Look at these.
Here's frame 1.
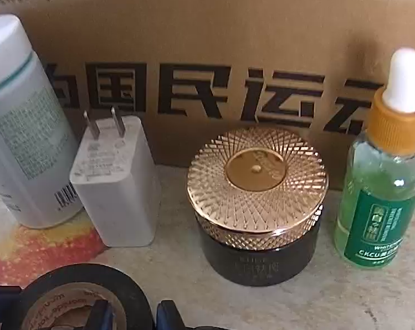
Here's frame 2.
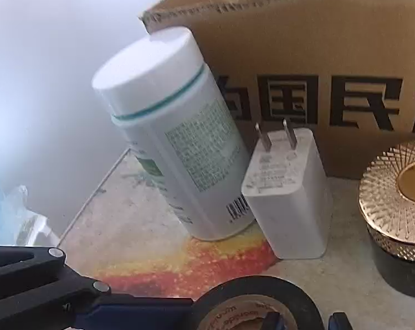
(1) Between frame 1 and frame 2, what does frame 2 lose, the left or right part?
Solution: right
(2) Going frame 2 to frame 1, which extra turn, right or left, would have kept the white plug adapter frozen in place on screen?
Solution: left
